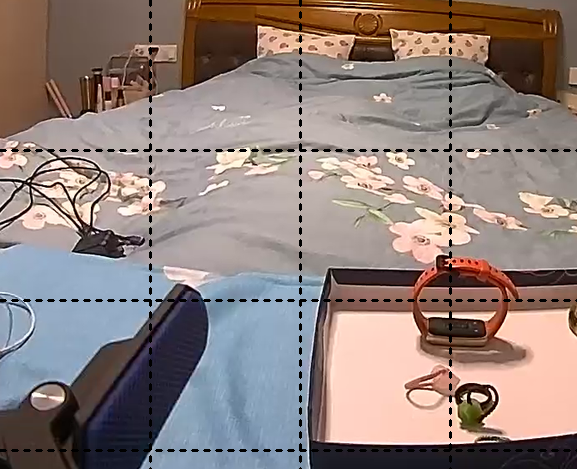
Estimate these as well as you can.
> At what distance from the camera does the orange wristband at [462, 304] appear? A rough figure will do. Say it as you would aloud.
three hundred eighty millimetres
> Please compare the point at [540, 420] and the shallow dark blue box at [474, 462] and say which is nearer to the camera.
the shallow dark blue box at [474, 462]
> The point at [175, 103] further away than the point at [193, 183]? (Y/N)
Y
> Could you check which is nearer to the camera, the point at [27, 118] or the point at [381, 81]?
the point at [381, 81]
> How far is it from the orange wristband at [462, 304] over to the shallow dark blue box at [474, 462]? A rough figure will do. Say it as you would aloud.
one hundred seventy-nine millimetres
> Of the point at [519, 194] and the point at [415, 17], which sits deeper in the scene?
the point at [415, 17]
